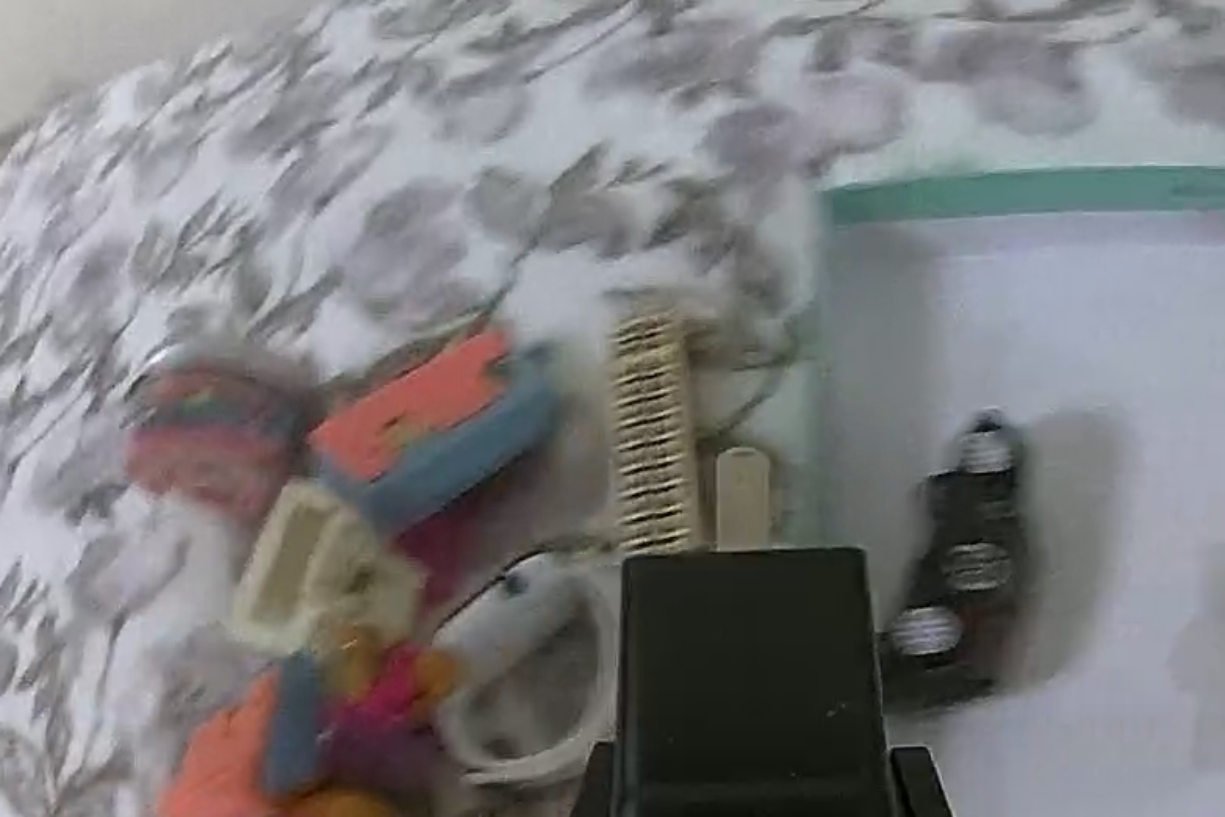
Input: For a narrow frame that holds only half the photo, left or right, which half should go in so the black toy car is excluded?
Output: Left.
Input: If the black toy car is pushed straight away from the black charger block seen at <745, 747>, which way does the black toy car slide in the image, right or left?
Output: Right.
